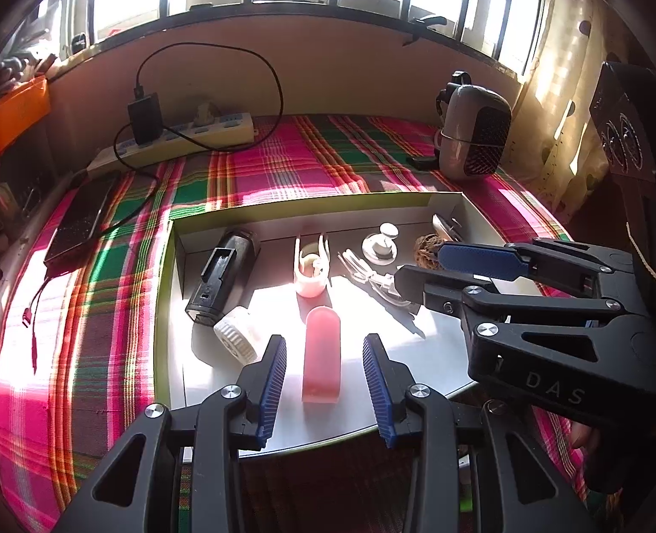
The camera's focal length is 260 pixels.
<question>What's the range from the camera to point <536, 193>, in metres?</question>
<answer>It's 0.586 m away.</answer>
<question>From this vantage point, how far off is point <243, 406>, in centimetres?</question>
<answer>7.2 cm.</answer>
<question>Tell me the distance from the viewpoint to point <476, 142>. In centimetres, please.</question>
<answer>Looks like 25.5 cm.</answer>
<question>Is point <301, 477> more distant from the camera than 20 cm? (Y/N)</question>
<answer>N</answer>
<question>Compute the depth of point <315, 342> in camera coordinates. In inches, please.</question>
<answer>Estimated at 4.8 in.</answer>
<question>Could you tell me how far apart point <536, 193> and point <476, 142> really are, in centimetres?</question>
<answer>Around 56.5 cm.</answer>
